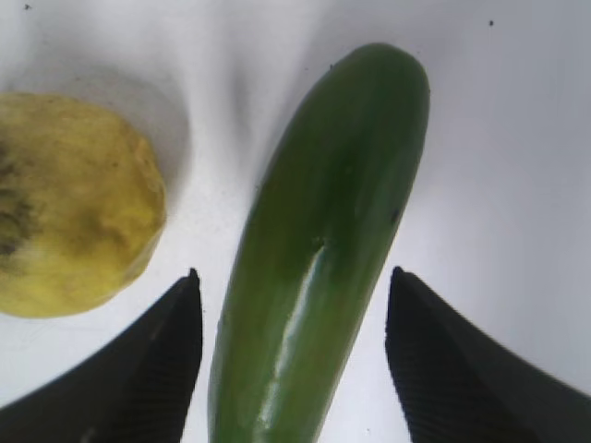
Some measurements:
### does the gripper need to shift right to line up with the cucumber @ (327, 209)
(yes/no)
yes

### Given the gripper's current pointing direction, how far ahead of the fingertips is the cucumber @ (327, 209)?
2.0 cm

